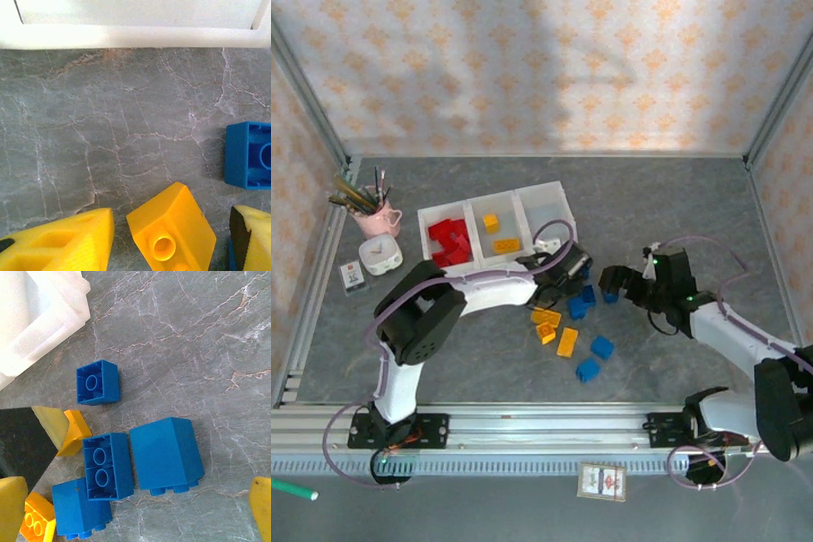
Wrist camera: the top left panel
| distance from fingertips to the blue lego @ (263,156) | 58 millimeters |
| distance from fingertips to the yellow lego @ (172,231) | 9 millimeters |
